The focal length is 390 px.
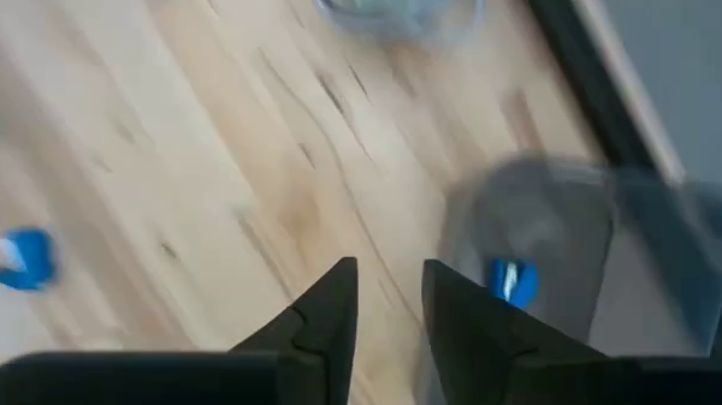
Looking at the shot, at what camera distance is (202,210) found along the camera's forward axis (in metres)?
0.271

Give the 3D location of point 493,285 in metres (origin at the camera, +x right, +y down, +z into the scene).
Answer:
(0.092, 0.057, 0.271)

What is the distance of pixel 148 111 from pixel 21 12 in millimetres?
104

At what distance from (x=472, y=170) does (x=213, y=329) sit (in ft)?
0.707

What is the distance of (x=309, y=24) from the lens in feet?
0.873

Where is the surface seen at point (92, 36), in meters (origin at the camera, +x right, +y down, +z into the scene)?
(-0.182, -0.112, 0.261)

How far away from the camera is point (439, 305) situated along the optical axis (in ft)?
0.292

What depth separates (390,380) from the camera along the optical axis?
0.930ft

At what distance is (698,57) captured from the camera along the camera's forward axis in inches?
10.95

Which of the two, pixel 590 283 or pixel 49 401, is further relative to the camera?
pixel 590 283

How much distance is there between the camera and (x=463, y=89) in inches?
10.76

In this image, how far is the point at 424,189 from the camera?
0.276m

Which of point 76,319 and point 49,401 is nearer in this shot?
point 49,401

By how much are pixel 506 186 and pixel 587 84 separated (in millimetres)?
86

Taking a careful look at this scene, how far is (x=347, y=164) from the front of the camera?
0.273 metres

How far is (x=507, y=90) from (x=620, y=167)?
96mm

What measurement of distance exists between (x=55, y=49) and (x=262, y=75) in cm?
14.0

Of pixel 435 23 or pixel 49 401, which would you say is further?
pixel 435 23

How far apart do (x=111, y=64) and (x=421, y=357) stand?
297 millimetres

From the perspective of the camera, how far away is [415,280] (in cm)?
28.0

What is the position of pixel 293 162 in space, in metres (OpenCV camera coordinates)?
(-0.047, -0.027, 0.272)
